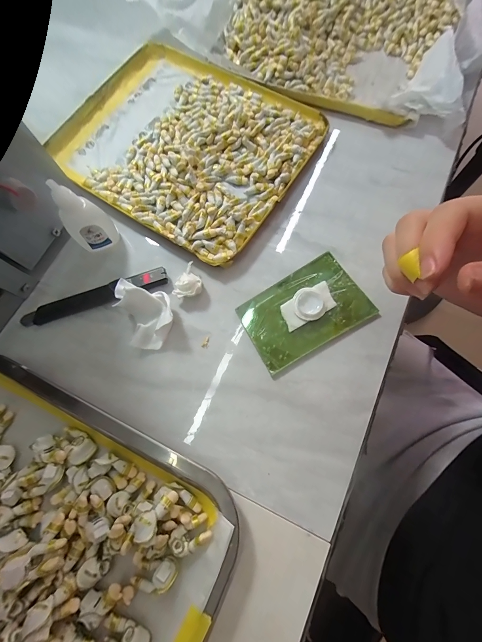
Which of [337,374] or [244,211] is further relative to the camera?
[244,211]

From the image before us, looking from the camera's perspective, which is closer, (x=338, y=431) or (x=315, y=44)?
(x=338, y=431)

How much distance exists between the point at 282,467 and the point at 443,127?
1.157 feet

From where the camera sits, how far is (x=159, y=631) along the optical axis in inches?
7.25

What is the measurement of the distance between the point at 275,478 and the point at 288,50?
414mm

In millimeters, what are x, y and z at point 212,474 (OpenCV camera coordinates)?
(-20, 106, 198)

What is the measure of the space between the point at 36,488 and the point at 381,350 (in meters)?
0.281

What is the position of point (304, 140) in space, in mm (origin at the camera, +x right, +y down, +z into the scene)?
(64, -181, 287)

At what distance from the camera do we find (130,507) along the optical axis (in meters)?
0.200

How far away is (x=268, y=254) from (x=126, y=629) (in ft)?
0.949

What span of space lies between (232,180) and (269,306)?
0.138 m

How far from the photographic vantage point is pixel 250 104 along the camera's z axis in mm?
308

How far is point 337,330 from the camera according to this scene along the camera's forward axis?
9.36 inches

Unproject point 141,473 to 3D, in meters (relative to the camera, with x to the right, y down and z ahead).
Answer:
(-0.074, 0.114, 0.213)

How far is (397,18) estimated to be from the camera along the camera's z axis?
0.323 meters

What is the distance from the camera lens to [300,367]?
0.233 meters

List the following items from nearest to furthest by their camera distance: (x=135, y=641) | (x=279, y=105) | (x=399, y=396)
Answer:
(x=135, y=641)
(x=279, y=105)
(x=399, y=396)

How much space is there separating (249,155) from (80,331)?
0.235m

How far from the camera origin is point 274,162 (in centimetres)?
27.6

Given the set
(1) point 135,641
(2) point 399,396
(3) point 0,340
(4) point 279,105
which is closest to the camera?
(1) point 135,641

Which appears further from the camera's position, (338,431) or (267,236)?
(267,236)

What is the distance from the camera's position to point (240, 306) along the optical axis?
0.251 m

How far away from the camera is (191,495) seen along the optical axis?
0.203 meters
